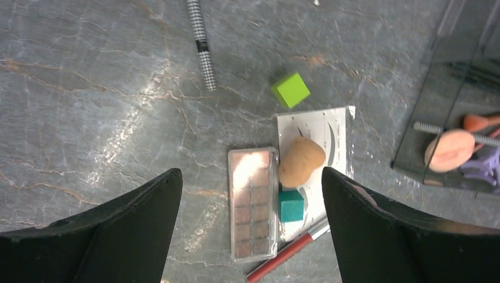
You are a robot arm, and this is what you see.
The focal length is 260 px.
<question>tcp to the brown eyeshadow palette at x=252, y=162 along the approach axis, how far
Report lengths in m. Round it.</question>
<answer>That'd be 0.07 meters.</answer>
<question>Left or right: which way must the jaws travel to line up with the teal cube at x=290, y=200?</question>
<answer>Easy: right.</answer>
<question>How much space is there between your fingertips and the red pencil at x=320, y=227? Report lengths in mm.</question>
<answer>It's 190 millimeters.</answer>
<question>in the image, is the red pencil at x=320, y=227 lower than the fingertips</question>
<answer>Yes.</answer>
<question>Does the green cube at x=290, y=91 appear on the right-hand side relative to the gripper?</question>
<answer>yes</answer>
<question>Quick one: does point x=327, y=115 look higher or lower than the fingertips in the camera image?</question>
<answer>In the camera image, point x=327, y=115 appears higher than the fingertips.</answer>
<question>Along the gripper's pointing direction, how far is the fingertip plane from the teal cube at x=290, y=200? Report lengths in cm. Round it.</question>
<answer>Approximately 4 centimeters.</answer>
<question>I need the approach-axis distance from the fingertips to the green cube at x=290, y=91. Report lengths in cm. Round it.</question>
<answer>Looks like 11 centimeters.</answer>
